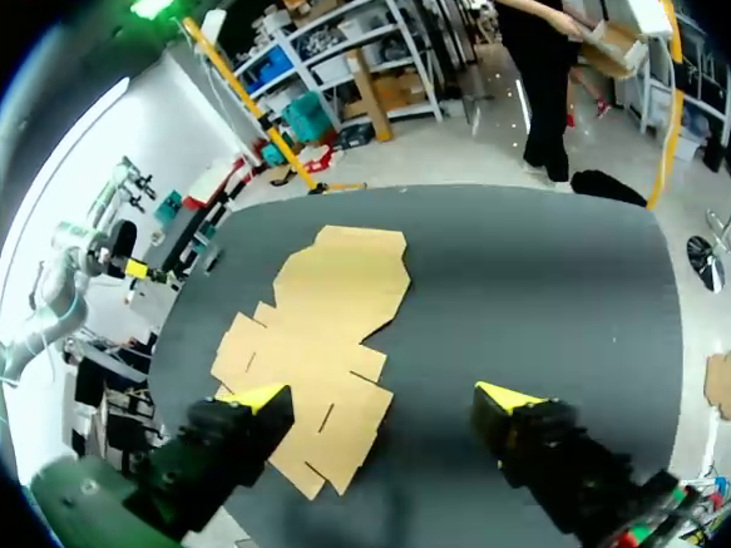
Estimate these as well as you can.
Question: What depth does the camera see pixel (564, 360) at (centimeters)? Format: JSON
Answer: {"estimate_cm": 21.2}

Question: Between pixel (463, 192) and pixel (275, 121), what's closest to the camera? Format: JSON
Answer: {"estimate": "pixel (463, 192)"}

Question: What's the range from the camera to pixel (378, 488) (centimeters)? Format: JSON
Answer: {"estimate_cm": 22.4}

